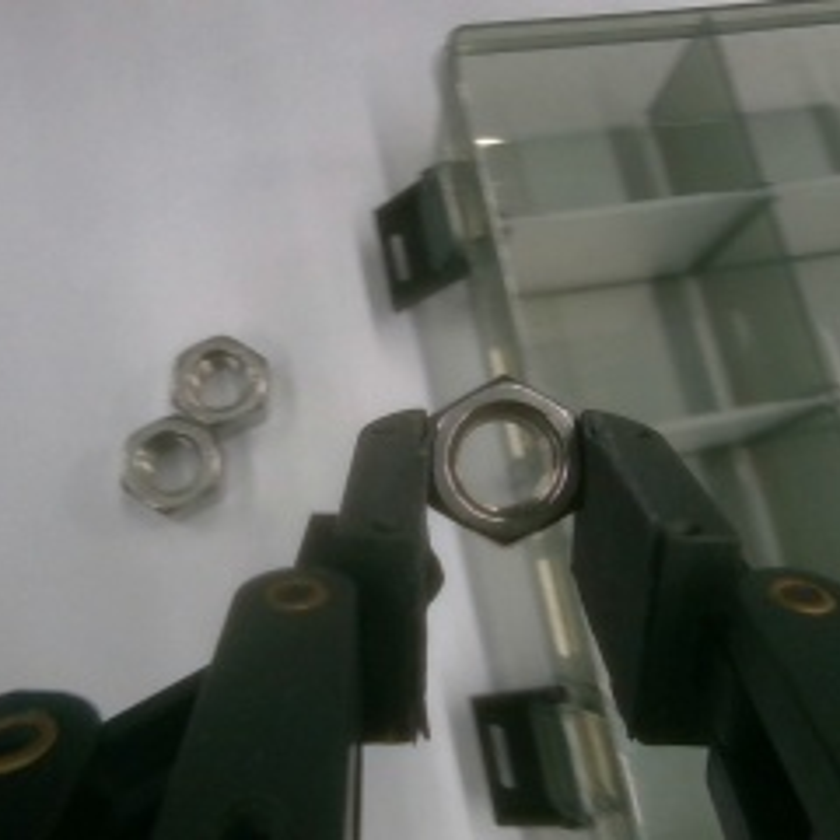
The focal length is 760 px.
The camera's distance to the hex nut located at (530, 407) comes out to 94 mm.
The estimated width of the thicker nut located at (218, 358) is 21 mm.
